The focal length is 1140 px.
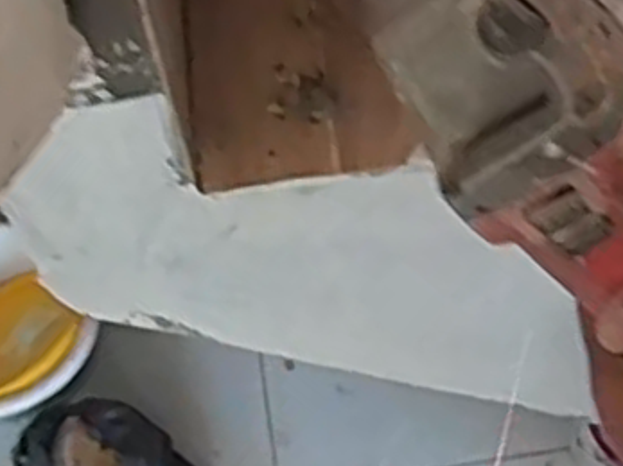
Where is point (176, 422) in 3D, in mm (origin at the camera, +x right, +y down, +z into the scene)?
(-160, 227, 1356)

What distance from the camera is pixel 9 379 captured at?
1296mm

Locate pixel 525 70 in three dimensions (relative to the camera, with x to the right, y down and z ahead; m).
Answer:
(0.061, -0.046, 0.324)

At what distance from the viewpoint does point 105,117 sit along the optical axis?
0.480 meters

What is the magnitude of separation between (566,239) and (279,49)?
10.49 inches

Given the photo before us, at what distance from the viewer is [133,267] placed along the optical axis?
582 millimetres

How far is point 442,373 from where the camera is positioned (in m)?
0.753

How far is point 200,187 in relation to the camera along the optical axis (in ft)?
1.751

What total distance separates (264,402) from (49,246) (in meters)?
0.833

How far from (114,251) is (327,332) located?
0.157 meters

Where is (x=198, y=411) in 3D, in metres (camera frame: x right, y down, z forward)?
(-0.135, 0.215, 1.365)

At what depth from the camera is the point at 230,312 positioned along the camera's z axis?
0.637 meters

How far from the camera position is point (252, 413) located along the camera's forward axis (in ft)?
4.491

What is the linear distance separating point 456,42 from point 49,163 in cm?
24.0

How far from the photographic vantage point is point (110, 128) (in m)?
0.486

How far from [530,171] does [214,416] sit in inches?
42.63

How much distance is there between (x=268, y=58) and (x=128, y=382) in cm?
85.0

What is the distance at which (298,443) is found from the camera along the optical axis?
4.448 ft
